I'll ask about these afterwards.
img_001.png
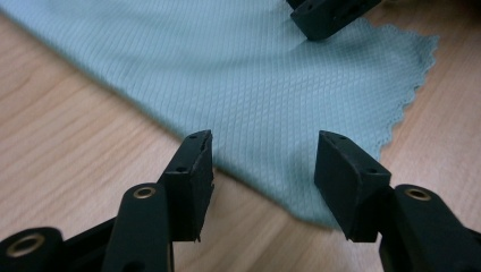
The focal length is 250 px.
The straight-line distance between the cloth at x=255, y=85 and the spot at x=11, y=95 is 13.1 cm.
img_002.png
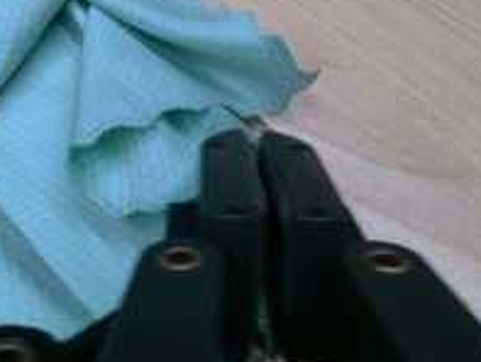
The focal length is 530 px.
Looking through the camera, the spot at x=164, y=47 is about 15.1 cm away.
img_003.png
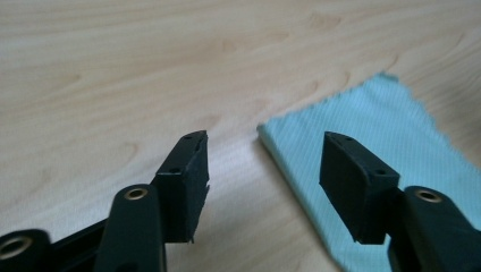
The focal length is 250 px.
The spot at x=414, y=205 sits 6.0 cm from the camera.
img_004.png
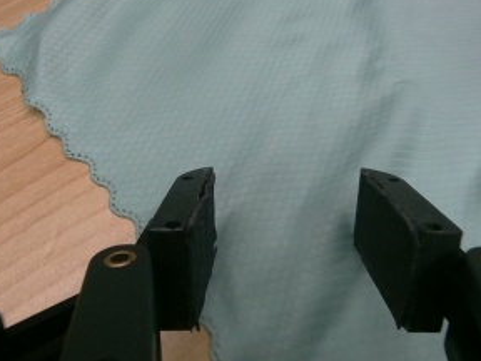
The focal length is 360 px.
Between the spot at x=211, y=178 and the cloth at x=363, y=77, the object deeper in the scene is the cloth at x=363, y=77.
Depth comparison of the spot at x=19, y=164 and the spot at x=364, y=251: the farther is the spot at x=19, y=164.
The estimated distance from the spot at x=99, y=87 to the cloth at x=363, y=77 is 10.4 cm.
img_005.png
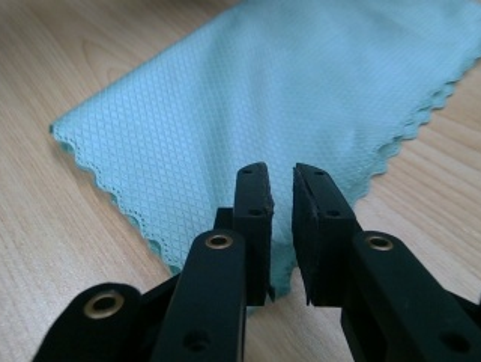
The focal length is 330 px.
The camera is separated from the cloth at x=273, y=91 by 16.6 cm.
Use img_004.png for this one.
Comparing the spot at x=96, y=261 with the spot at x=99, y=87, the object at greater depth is the spot at x=99, y=87.
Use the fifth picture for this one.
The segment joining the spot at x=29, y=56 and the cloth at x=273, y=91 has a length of 13.6 cm.
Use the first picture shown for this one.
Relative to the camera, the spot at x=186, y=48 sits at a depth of 14.4 cm.
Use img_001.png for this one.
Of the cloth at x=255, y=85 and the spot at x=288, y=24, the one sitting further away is the spot at x=288, y=24.
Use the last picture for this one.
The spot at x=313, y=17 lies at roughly 20.1 cm from the camera.
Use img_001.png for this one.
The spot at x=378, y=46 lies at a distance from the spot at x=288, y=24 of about 5.4 cm.
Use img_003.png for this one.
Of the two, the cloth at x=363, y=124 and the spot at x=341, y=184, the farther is the cloth at x=363, y=124.
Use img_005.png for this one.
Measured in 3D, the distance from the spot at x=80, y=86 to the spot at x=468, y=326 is 18.3 cm.
